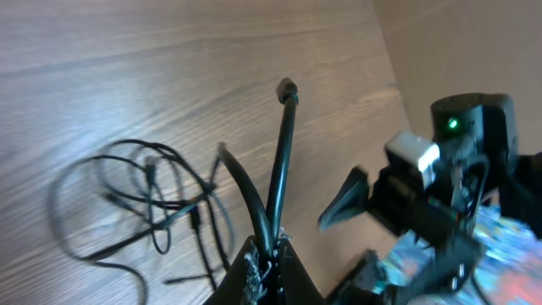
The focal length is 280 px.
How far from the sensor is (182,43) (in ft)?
1.53

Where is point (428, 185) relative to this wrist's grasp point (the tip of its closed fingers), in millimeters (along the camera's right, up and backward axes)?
(149, 2, -164)

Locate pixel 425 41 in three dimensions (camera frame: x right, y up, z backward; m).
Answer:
(0.453, 0.330, -0.805)

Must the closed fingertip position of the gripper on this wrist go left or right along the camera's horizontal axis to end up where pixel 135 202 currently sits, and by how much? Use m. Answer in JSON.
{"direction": "left", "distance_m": 0.196}

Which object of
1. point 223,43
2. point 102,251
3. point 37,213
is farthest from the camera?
point 223,43

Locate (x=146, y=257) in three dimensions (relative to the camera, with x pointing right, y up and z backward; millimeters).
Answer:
(-183, -151, -396)

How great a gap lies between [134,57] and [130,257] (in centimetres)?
29.5

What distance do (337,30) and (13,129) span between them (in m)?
0.70

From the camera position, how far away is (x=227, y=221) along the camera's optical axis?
48.0 cm

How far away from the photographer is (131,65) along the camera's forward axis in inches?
16.31

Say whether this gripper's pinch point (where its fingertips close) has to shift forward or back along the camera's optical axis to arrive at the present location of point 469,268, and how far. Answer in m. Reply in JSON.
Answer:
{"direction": "forward", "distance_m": 0.138}

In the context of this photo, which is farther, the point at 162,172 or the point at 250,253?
the point at 162,172

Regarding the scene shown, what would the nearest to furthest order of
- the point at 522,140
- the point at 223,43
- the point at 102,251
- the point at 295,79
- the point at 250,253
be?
the point at 250,253, the point at 102,251, the point at 223,43, the point at 295,79, the point at 522,140

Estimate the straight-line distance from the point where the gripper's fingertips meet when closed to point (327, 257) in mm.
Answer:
574

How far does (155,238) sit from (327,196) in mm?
382

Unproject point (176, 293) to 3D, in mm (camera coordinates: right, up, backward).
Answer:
(-145, -214, -416)

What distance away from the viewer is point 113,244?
37.4 cm

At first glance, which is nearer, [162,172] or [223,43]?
[162,172]

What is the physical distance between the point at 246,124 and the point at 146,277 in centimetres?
29.8

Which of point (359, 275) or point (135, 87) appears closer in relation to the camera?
point (135, 87)

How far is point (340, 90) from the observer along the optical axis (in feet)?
2.35

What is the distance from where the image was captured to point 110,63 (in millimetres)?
397

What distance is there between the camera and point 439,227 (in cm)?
25.1

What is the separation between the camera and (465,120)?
0.912 ft

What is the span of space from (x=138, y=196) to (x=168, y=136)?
0.10 metres

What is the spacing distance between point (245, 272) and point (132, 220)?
1.258ft

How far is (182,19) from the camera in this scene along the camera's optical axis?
0.47 m
